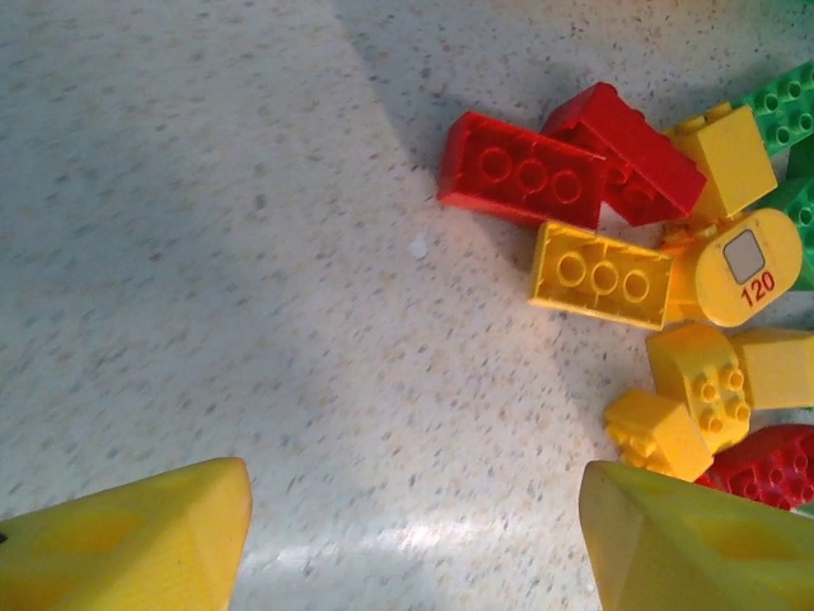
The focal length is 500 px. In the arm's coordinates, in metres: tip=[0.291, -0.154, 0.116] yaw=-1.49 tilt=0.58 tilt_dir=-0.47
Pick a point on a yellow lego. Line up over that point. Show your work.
Yellow lego: pixel (592, 274)
Going straight down, the gripper lands at: (328, 397)
Gap right in the image ≈ 0.101 m
Gap up in the image ≈ 0.049 m
Image right, in the arm's axes = (cos(yaw), sin(yaw)) = (cos(-1.49), sin(-1.49)) = (0.081, -0.997)
Image up, in the arm's axes = (-sin(yaw), cos(yaw)) = (0.997, 0.081)
Move = gap right × image right + gap up × image up = 0.101 × (0.081, -0.997) + 0.049 × (0.997, 0.081) = (0.057, -0.097) m
Target = tip + move = (0.291, -0.154) + (0.057, -0.097) = (0.348, -0.251) m
Length of the move = √(0.057² + (-0.097)²) = 0.113 m
Lined up before moving (within 0.02 m)? 0.113 ≥ 0.02, so no
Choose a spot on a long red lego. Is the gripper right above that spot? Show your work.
Long red lego: pixel (767, 470)
Going straight down, the gripper lands at: (328, 397)
Gap right in the image ≈ 0.201 m
Gap up in the image ≈ -0.040 m
Image right, in the arm's axes = (cos(yaw), sin(yaw)) = (cos(-1.49), sin(-1.49)) = (0.081, -0.997)
Image up, in the arm's axes = (-sin(yaw), cos(yaw)) = (0.997, 0.081)
Move = gap right × image right + gap up × image up = 0.201 × (0.081, -0.997) + (-0.040) × (0.997, 0.081) = (-0.024, -0.204) m
Target = tip + move = (0.291, -0.154) + (-0.024, -0.204) = (0.267, -0.358) m
Length of the move = √((-0.024)² + (-0.204)²) = 0.205 m
Lined up (within 0.02 m)? 0.205 ≥ 0.02, so no
